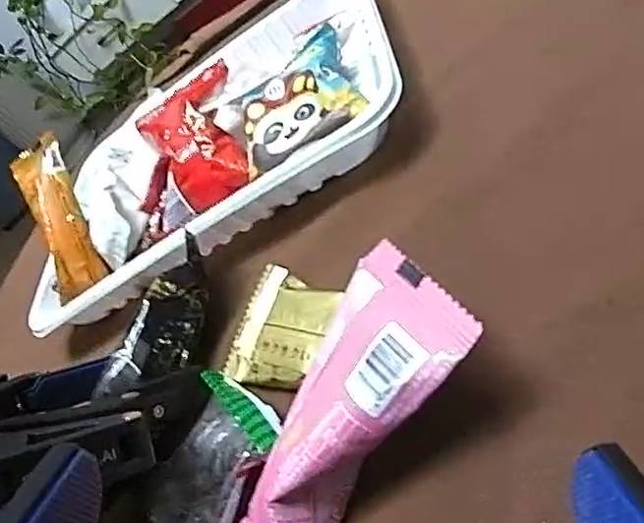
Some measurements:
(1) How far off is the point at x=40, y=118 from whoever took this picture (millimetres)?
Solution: 2259 mm
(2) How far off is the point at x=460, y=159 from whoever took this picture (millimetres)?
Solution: 229 mm
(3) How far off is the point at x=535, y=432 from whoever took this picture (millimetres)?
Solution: 150 mm
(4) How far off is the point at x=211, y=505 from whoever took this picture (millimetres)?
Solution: 202 mm
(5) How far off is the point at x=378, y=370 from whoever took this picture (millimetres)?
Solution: 150 mm
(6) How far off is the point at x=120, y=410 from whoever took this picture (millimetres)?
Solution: 196 mm
